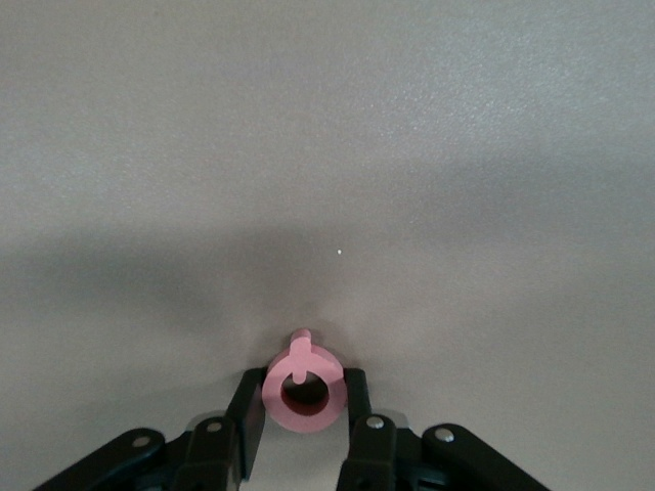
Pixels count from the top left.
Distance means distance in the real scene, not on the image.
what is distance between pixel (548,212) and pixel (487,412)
0.086 m

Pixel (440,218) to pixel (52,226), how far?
0.149 m

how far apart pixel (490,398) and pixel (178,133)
0.163 m

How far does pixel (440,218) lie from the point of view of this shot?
0.151 m

